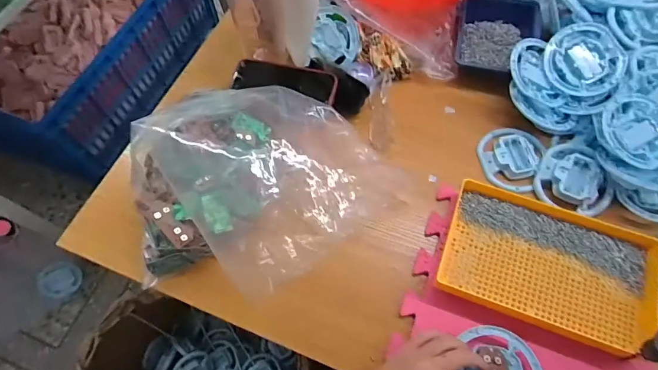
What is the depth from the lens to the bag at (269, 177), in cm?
53.6
